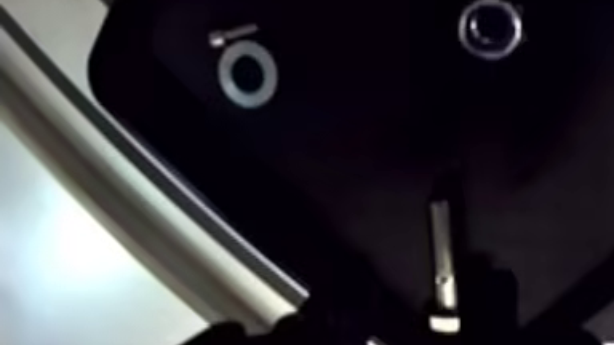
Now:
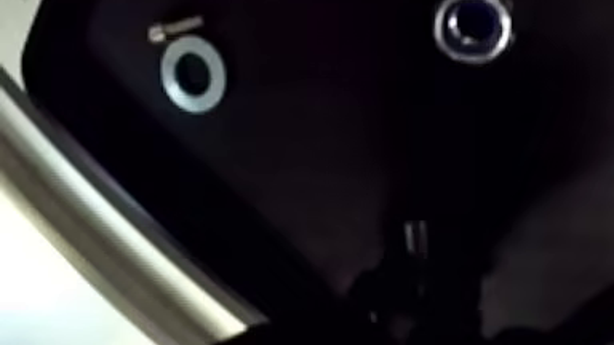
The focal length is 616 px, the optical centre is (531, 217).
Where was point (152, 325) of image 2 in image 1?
[203, 304]
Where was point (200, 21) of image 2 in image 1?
[255, 28]
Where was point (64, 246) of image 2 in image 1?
[122, 234]
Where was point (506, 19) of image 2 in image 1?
[517, 22]
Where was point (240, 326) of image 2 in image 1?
[283, 304]
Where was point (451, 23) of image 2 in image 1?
[472, 26]
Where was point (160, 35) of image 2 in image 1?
[219, 40]
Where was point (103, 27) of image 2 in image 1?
[164, 36]
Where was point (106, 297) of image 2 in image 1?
[161, 279]
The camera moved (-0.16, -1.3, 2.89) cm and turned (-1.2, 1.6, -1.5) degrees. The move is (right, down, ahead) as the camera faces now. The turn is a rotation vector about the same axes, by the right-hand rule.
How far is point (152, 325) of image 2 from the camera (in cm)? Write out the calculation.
Match in image 1: (203, 304)
Lens distortion: too large to triangulate
Depth by eye ~ 19.8 cm
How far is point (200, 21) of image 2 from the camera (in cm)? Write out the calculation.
Match in image 1: (255, 28)
Lens distortion: too large to triangulate
Depth by eye ~ 14.4 cm
